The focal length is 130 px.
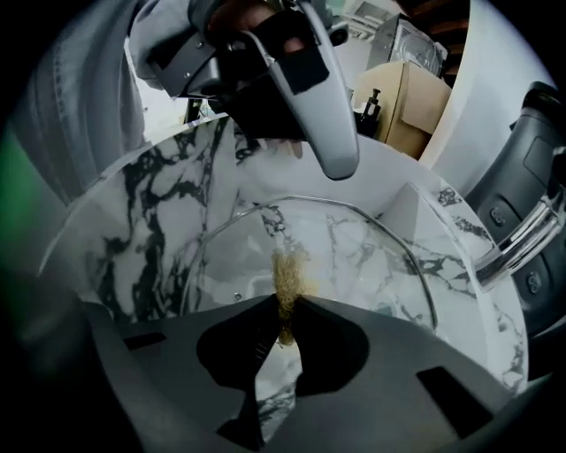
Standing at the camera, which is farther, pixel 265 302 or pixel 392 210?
pixel 392 210

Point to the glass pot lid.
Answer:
(355, 257)

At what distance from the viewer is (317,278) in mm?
193

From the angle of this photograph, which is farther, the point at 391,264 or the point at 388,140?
the point at 388,140

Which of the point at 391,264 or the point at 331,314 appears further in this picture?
the point at 391,264

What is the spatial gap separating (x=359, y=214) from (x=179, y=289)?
33.7cm

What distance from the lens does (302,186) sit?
0.239m

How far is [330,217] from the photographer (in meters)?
0.285

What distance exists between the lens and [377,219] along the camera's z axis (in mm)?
284

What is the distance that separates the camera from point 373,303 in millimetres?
176

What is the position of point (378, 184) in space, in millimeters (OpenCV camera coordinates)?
(174, -85, 215)

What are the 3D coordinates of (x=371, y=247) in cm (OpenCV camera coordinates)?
(17.7, 3.7, 24.8)

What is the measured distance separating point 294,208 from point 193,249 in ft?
0.673

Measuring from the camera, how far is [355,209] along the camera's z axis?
0.270m

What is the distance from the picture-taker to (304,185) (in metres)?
0.237

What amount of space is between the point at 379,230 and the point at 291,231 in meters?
0.207

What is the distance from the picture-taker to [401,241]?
0.669 feet

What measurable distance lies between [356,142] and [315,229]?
19.9 cm
